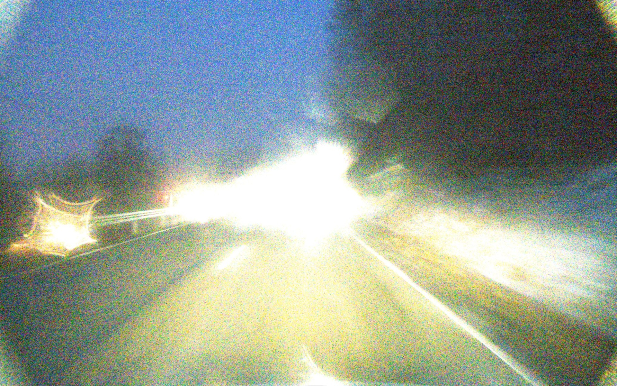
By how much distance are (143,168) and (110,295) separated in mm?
60858

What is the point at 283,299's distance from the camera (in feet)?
24.4

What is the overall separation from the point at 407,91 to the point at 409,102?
3.84 m

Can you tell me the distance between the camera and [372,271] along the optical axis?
33.2 feet

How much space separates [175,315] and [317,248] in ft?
25.6

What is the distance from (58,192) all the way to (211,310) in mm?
37033

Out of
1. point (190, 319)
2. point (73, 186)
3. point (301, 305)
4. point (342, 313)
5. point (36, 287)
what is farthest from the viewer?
point (73, 186)

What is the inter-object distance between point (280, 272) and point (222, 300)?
2.66 m

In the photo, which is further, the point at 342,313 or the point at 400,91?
the point at 400,91

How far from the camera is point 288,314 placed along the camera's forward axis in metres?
6.68

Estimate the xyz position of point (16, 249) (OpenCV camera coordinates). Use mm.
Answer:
(-6250, 1186, 10936)

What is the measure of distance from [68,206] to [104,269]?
33092 mm

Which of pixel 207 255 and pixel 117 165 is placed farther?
pixel 117 165

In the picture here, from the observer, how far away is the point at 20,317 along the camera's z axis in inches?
248

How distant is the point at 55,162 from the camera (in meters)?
39.7

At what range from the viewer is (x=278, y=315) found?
658 centimetres

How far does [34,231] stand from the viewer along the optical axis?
11615 mm

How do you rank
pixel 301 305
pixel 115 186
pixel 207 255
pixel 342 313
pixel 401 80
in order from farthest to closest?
pixel 115 186, pixel 401 80, pixel 207 255, pixel 301 305, pixel 342 313

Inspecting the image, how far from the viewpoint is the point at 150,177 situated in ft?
218

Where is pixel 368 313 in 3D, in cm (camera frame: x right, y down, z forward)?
(70, 150, 662)

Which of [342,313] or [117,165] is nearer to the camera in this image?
[342,313]

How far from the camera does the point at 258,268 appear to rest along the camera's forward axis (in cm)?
1048

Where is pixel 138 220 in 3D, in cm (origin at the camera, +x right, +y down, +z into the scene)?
(-645, 108, 1905)
